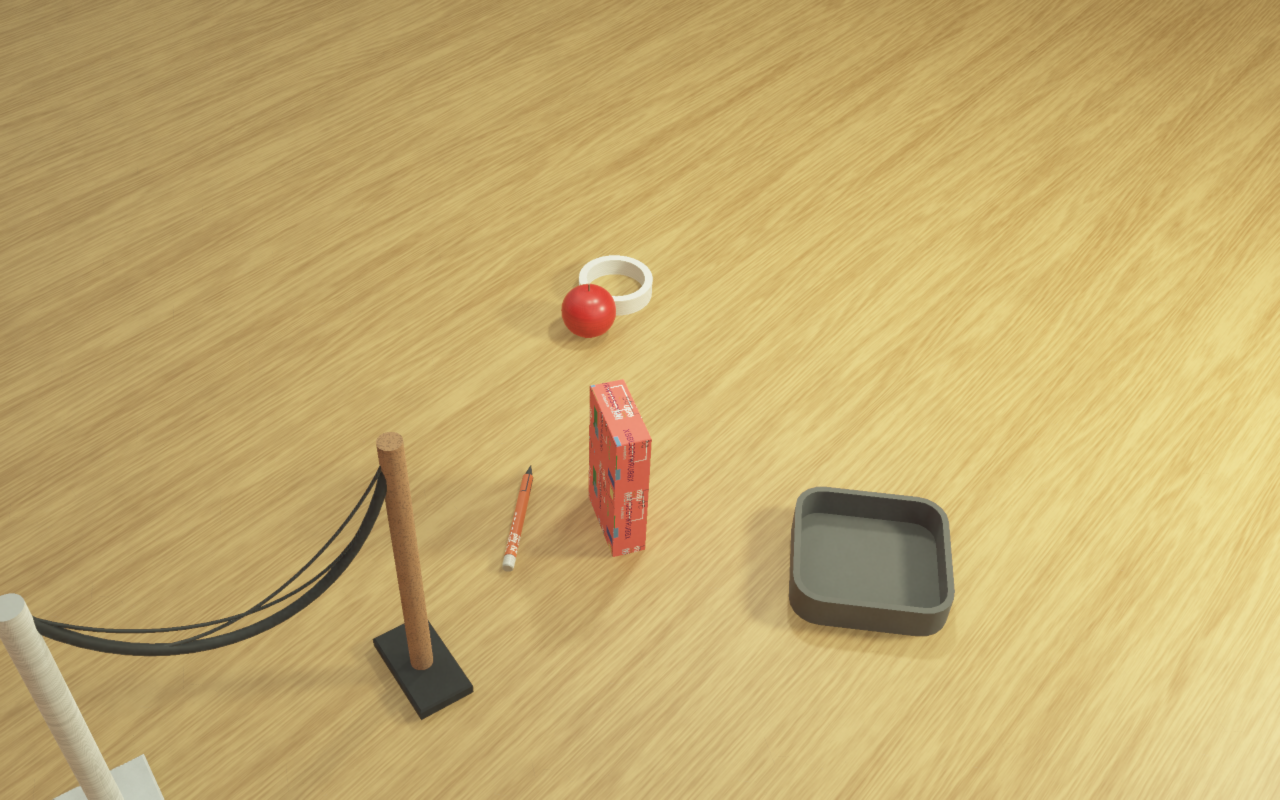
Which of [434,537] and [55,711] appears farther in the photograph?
[434,537]

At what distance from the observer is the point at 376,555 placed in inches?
51.35

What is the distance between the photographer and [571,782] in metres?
1.125

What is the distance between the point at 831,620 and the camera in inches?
49.33

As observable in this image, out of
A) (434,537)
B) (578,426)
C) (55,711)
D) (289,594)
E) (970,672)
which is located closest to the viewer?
(55,711)

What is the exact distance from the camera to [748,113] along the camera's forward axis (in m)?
1.969

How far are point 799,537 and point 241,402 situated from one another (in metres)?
0.669

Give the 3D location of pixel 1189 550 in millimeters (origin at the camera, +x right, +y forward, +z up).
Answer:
(595, 1349, -163)

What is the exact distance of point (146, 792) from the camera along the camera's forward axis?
108.7 cm

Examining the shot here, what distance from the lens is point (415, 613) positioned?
1.126m

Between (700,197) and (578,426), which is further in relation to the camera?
(700,197)

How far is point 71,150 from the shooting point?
182.5cm

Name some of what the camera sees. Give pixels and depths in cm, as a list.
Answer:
- box (618,467): 121.8 cm
- tray (871,561): 131.8 cm

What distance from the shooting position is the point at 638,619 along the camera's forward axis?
1257mm

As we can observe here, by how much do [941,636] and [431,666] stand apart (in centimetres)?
50.7

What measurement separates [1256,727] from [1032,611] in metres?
0.228

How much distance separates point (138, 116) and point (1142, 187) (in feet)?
4.980

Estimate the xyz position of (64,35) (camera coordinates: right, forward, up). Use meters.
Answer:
(-0.955, 2.069, 0.605)
